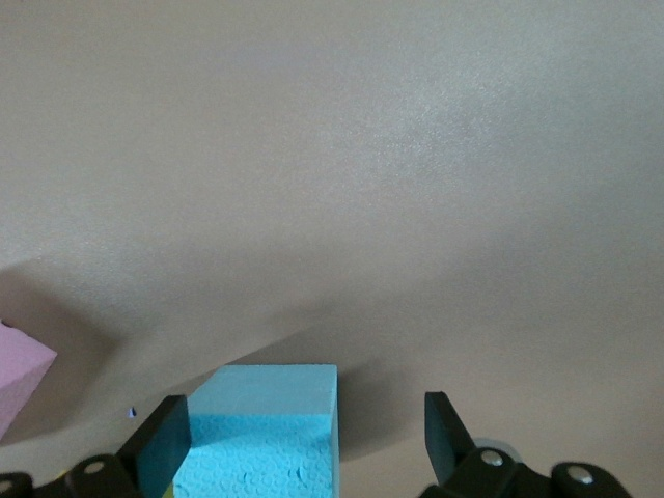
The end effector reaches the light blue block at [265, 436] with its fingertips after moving 0.6 in left, 0.3 in down and 0.7 in back.
